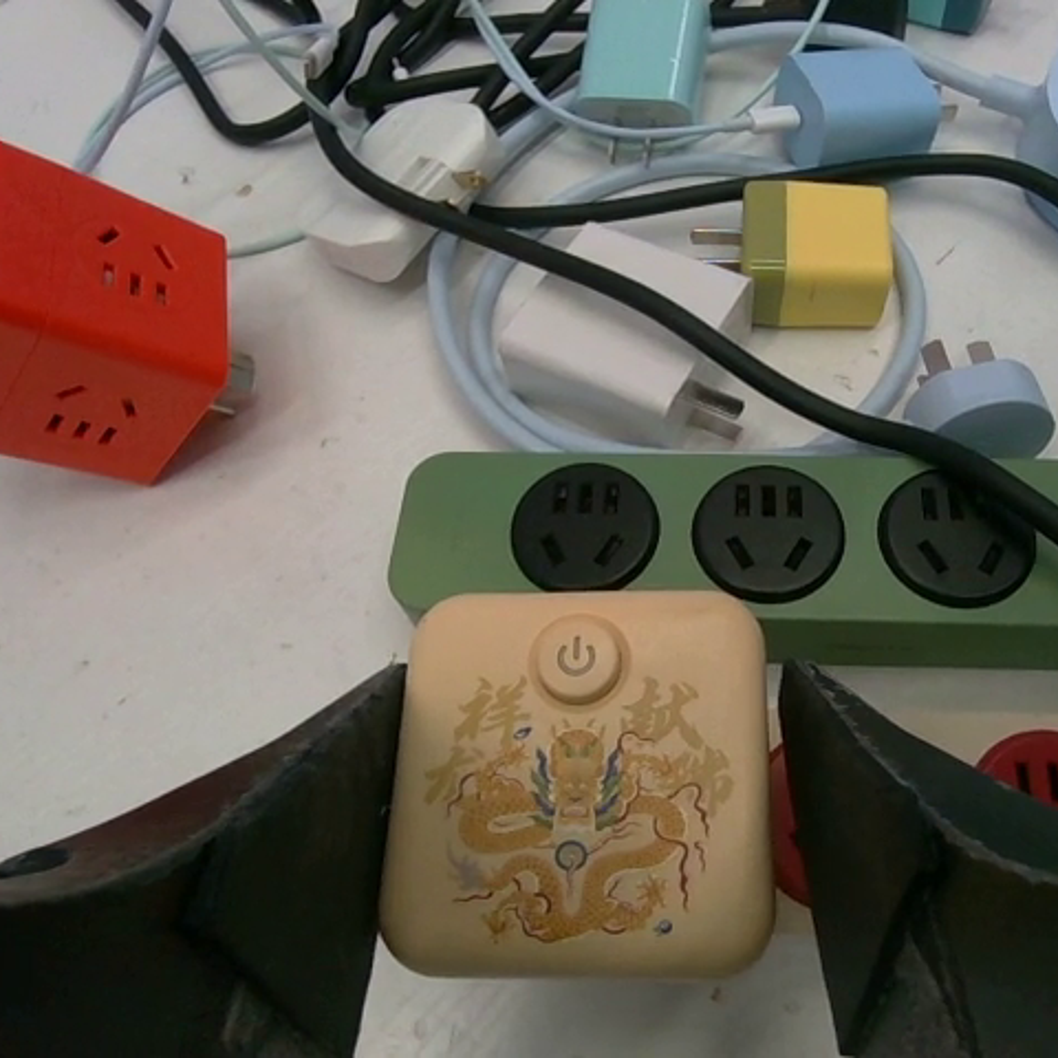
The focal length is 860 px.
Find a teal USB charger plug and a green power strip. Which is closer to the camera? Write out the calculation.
Teal USB charger plug: pixel (644, 54), depth ~ 28.9 cm
Green power strip: pixel (865, 618), depth ~ 19.8 cm
Comparison: 19.8 < 28.9
Closer to the camera: green power strip
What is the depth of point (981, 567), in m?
0.20
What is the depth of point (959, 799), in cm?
8.8
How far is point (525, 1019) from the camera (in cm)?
18.8
